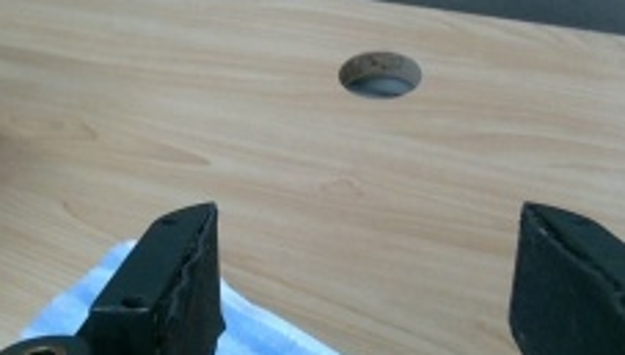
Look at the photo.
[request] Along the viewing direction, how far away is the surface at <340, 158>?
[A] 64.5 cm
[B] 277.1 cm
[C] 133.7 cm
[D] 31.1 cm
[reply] D
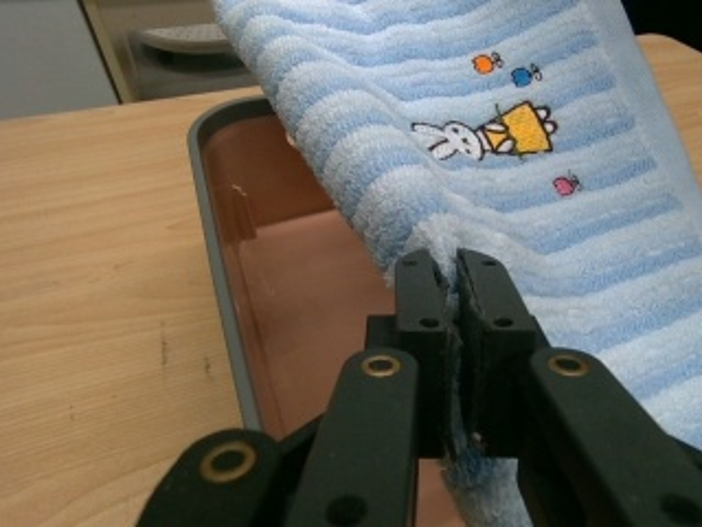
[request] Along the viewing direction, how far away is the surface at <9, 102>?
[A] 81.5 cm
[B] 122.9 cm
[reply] B
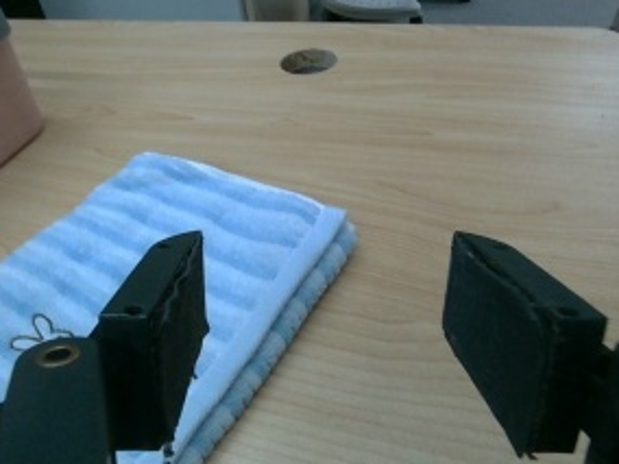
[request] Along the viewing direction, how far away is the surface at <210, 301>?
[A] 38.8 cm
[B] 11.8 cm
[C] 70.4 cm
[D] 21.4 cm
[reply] D
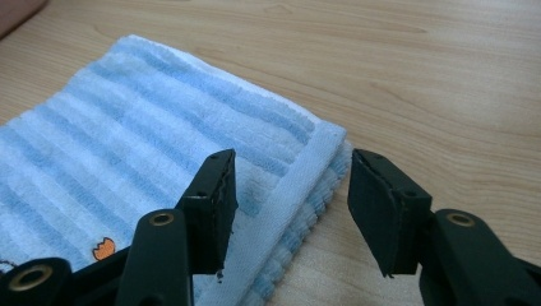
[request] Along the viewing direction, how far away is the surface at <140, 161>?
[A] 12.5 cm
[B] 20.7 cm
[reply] A
